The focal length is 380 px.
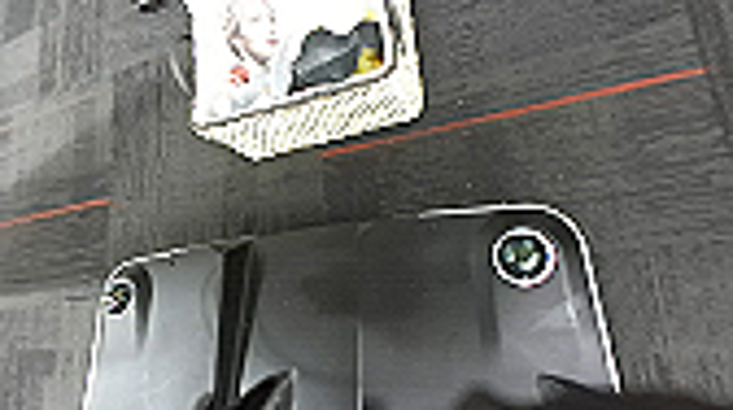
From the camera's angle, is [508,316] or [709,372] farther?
[709,372]

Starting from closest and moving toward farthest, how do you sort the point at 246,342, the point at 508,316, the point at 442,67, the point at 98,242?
the point at 508,316 → the point at 246,342 → the point at 442,67 → the point at 98,242

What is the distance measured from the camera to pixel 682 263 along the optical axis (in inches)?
21.11

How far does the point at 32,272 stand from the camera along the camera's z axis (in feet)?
3.552

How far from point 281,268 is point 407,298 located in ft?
0.646

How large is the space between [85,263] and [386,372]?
0.970 meters

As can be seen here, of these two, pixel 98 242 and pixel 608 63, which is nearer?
pixel 608 63

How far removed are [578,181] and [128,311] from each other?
705 mm

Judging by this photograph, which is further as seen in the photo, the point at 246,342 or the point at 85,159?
the point at 85,159

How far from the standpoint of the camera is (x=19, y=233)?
3.714ft

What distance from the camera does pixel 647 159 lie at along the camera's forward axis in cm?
57.3

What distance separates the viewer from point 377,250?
0.428m

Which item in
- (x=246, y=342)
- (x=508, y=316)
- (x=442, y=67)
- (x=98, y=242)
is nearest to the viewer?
(x=508, y=316)

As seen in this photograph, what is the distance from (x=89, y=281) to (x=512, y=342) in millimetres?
1056

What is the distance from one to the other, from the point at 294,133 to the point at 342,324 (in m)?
0.406

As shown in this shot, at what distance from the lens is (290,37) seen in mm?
618

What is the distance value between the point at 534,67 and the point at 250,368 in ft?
2.132

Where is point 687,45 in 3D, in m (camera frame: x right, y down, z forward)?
(0.503, -0.247, 0.574)

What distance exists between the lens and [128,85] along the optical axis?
1.042m

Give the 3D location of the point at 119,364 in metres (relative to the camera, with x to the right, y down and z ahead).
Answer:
(-0.327, 0.216, 0.526)

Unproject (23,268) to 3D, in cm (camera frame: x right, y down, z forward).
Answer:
(-96.6, 17.4, 110.1)

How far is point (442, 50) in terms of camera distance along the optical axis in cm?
71.9

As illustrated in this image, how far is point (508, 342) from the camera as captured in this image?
35.5 cm
